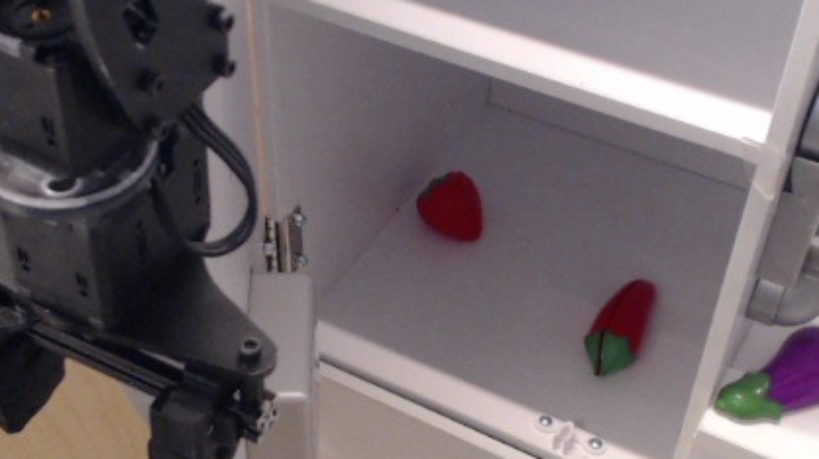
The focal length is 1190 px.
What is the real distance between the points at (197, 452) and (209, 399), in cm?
1.5
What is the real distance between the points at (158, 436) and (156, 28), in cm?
10.8
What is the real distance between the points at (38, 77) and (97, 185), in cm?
2.8
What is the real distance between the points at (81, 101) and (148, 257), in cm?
5.9
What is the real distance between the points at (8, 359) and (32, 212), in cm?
8.7
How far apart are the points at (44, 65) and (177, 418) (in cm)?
9.6
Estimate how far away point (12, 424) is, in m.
0.338
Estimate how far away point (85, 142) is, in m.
0.240
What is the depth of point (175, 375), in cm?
29.7
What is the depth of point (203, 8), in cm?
24.3
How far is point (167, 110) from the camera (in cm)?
24.8
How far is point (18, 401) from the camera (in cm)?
33.6
